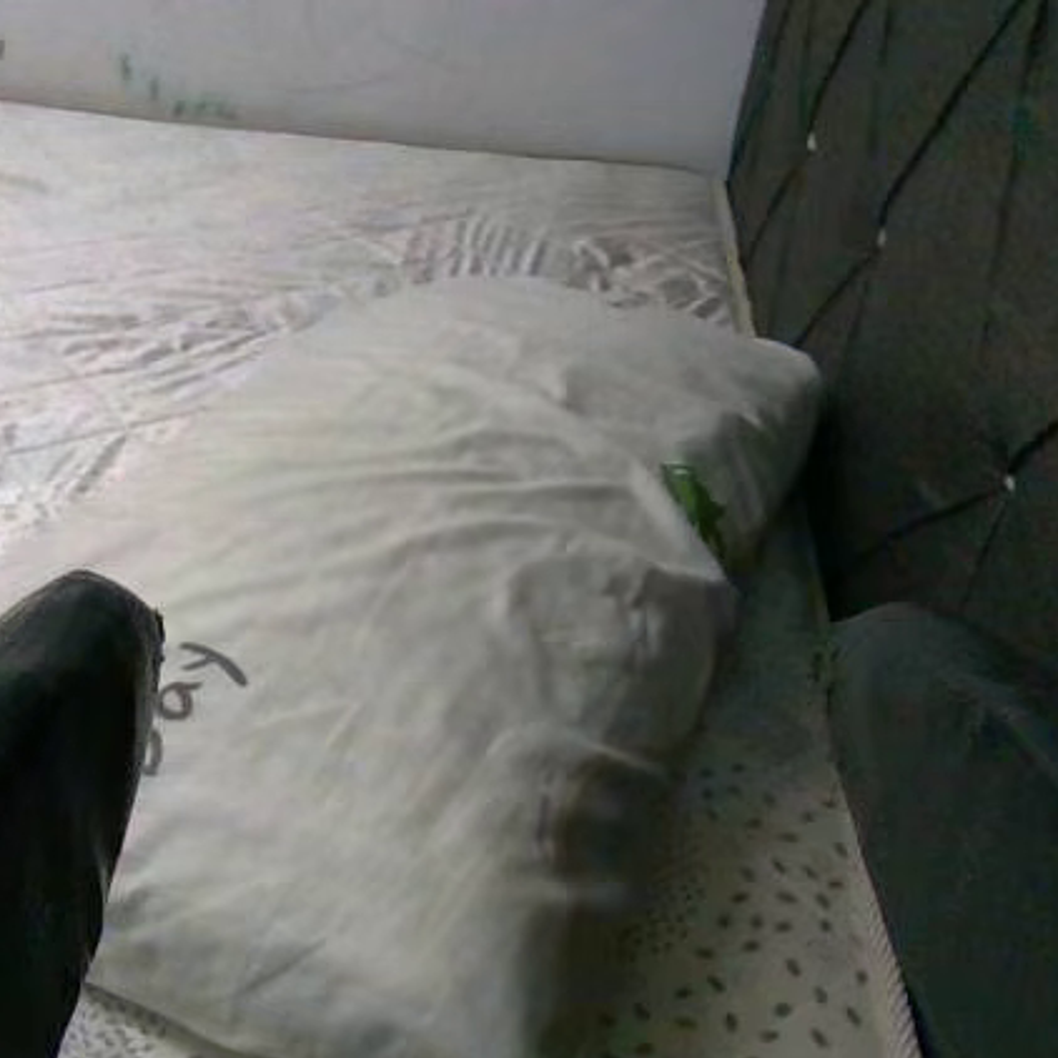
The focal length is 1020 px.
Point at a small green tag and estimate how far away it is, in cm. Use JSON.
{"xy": [688, 490], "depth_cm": 51.2}
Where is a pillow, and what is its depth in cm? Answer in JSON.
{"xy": [447, 607], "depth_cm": 41.3}
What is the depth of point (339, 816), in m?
0.356
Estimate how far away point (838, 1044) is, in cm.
42.8
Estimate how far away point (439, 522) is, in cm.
44.3
